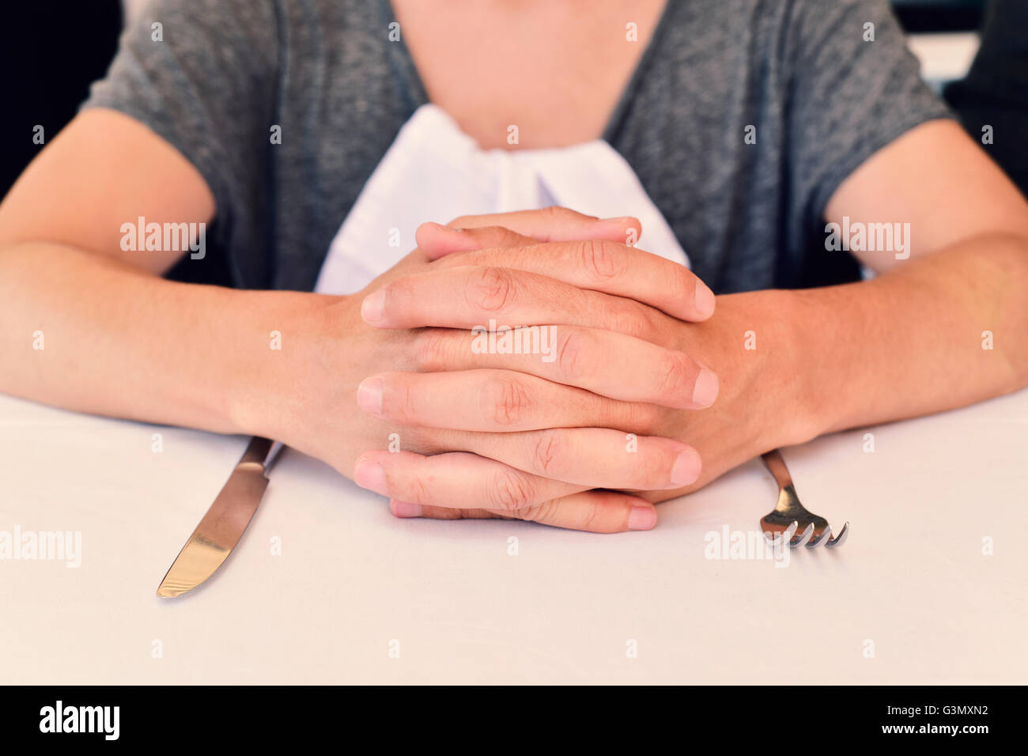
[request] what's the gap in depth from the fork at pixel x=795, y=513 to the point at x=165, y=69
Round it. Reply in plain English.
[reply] by 18 centimetres
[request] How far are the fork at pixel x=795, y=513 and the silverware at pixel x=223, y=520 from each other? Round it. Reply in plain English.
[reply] Around 19 centimetres.
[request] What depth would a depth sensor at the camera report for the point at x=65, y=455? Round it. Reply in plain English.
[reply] Roughly 45 centimetres.
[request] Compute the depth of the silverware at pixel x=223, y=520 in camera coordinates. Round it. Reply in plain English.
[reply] 41 centimetres, roughly.
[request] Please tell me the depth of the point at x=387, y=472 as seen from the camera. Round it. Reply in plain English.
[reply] The point at x=387, y=472 sits about 41 centimetres away.
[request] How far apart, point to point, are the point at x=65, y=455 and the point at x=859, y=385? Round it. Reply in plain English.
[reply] Best guess: 29 centimetres.
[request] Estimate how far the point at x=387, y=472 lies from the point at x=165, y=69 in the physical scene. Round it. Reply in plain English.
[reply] Looks like 28 centimetres.
